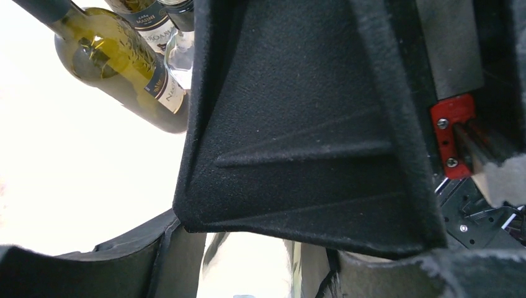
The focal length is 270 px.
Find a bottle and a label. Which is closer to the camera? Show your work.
Bottle: at (106, 56), depth ≈ 23.5 cm
Label: at (163, 87), depth ≈ 31.1 cm
Compare the depths: 23.5 < 31.1
Closer to the camera: bottle
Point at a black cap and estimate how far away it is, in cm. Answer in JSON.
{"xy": [53, 12], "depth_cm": 19.4}
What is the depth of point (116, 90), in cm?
26.4
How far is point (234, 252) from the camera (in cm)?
38.3
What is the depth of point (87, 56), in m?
0.229
